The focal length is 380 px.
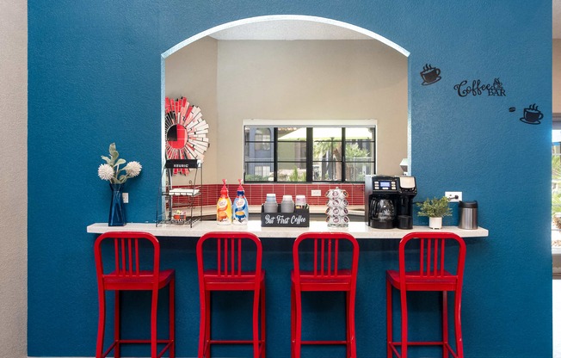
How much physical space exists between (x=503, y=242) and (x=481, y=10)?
1.63 metres

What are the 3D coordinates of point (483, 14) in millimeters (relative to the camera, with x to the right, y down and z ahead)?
(1427, -1156, 2652)

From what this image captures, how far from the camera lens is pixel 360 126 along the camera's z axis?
5.41 m

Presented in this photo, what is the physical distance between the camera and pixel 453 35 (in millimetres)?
2658

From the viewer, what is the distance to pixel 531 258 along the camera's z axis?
2662mm

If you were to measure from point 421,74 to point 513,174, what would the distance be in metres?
0.95

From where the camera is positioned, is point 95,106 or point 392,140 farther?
point 392,140

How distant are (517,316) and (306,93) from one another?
3.70m

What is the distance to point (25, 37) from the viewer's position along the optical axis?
8.81 feet

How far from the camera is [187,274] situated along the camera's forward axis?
8.95ft

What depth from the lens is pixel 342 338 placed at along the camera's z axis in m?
2.70

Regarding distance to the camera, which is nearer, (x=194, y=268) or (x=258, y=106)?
(x=194, y=268)

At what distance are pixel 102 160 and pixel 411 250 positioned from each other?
7.56 feet

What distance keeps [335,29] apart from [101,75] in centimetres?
328

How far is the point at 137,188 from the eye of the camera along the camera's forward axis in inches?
107

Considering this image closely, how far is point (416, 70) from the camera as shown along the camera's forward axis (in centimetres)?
267

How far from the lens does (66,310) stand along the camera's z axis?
8.98 ft

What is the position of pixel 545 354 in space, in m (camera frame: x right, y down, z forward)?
(1.86, 1.23, 2.66)

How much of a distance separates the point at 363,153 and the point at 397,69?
4.25ft

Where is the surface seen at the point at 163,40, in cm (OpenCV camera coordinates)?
(-84, -98, 270)
